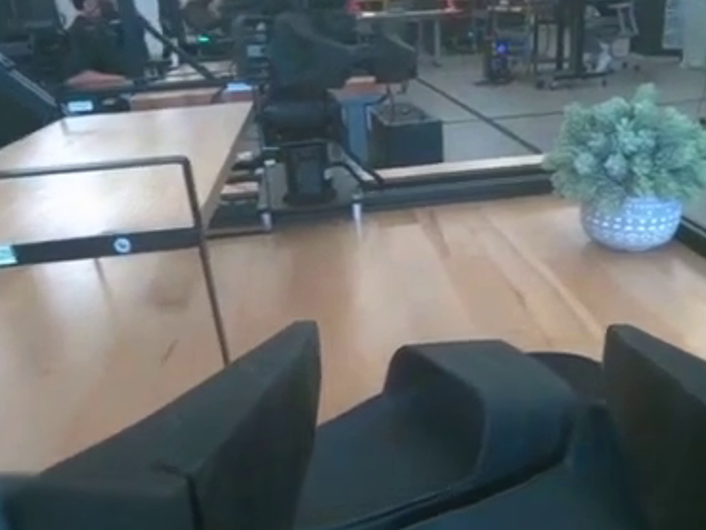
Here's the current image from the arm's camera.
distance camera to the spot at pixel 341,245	676 millimeters
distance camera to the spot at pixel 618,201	546 millimeters
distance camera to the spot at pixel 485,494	296 millimeters
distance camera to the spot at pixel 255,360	90 millimeters
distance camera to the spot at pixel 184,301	585 millimeters
